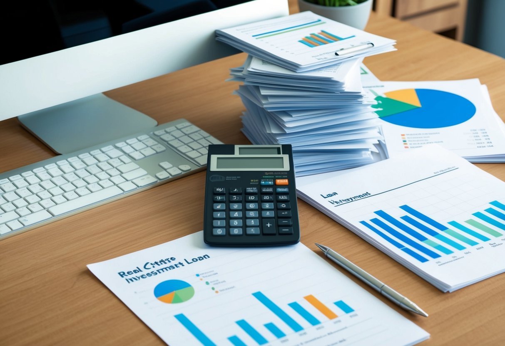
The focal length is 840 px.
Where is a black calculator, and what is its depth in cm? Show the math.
Pixel: (251, 196)
Edges: (246, 145), (255, 245)
Size in the image = √((255 - 246)² + (245 - 145)²) = 100 px
Physical size ≈ 11.8 cm
Depth = focal length · physical size / size in the image = 840 · 11.8 / 100 = 99.1 cm
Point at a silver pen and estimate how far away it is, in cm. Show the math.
Pixel: (372, 281)
Edges: (316, 243), (427, 316)
Size in the image = √((427 - 316)² + (316 - 243)²) = 133 px
Physical size ≈ 14.2 cm
Depth = focal length · physical size / size in the image = 840 · 14.2 / 133 = 89.7 cm
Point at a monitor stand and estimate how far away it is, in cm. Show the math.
Pixel: (84, 123)
Edges: (23, 127), (154, 119)
Size in the image = √((154 - 23)² + (127 - 119)²) = 131 px
Physical size ≈ 18.6 cm
Depth = focal length · physical size / size in the image = 840 · 18.6 / 131 = 119.3 cm
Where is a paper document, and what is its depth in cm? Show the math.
Pixel: (303, 41)
Edges: (217, 37), (393, 44)
Size in the image = √((393 - 217)² + (44 - 37)²) = 176 px
Physical size ≈ 24.3 cm
Depth = focal length · physical size / size in the image = 840 · 24.3 / 176 = 116.0 cm
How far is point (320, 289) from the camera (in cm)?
89.6
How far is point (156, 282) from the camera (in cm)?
90.9
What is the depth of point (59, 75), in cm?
109.0
